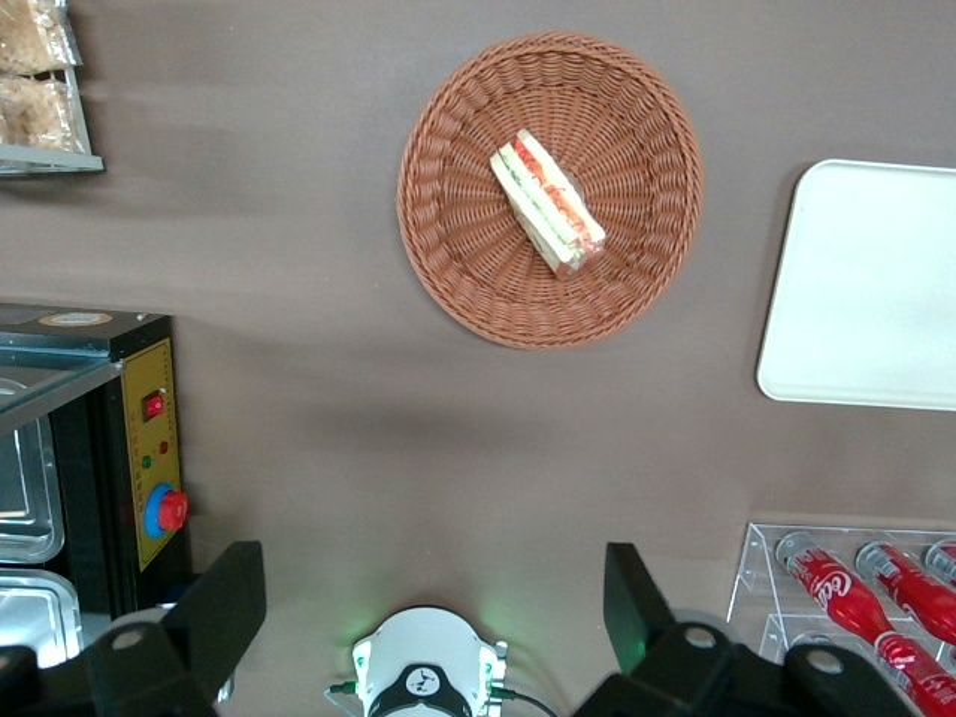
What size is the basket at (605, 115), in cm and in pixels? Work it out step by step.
Real span ≈ 29.0 cm
Edge pixels: (549, 33), (549, 347)
Apparent span = 347 − 33 = 314 px
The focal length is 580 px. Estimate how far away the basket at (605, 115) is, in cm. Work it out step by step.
Depth = focal length × real span ÷ apparent span = 580 × 29.0 ÷ 314 = 53.6 cm
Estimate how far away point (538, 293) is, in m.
0.621
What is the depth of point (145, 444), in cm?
58.4
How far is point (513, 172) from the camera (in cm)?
54.5
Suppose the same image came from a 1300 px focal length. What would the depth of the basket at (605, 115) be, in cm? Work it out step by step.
Depth = focal length × real span ÷ apparent span = 1300 × 29.0 ÷ 314 = 120.1 cm
